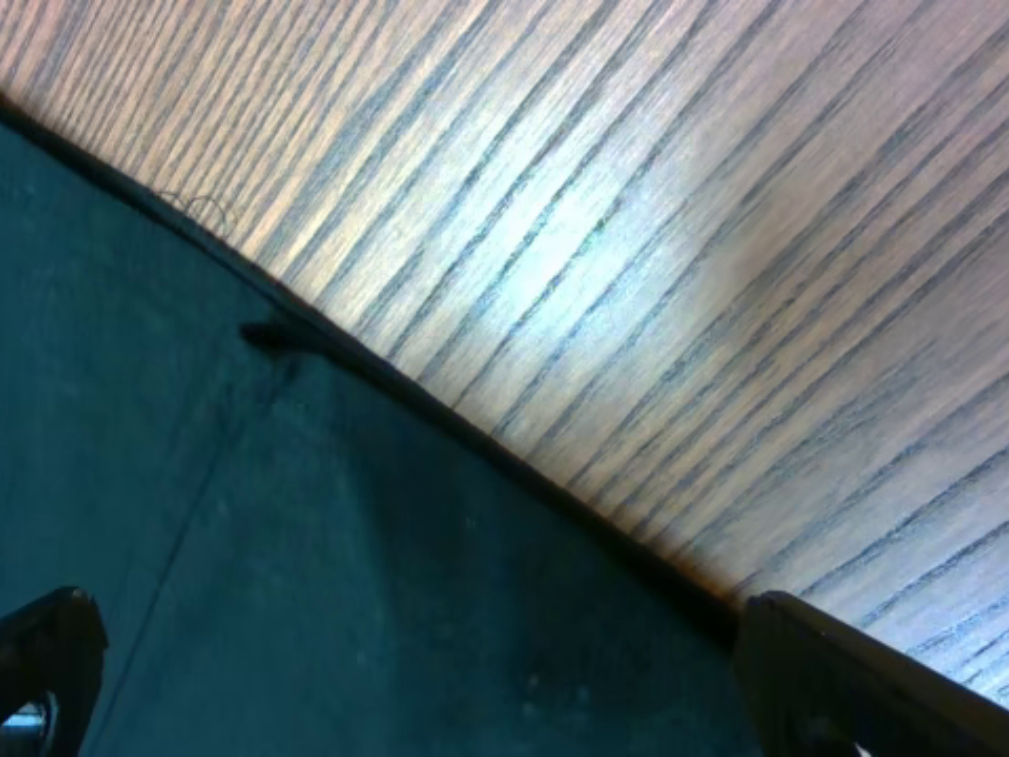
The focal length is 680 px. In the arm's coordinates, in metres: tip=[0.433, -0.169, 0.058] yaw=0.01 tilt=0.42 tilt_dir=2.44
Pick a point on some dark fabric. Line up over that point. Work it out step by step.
Dark fabric: pixel (34, 432)
Spot straight below the gripper: (508, 489)
Offset right in the picture ≈ -0.142 m
Offset up in the picture ≈ 0.000 m
Picture right, in the arm's axes = (cos(yaw), sin(yaw)) = (cos(0.01), sin(0.01)) = (1.000, 0.010)
Picture up, in the arm's axes = (-sin(yaw), cos(yaw)) = (-0.010, 1.000)
Move = offset right · picture right + offset up · picture up = -0.142 · (1.000, 0.010) + 0.000 · (-0.010, 1.000) = (-0.142, -0.001) m
Goal = tip + move = (0.433, -0.169) + (-0.142, -0.001) = (0.291, -0.170) m
Length of the move = √((-0.142)² + (-0.001)²) = 0.142 m
Lined up to begin with (within 0.02 m)? 0.142 ≥ 0.02, so no
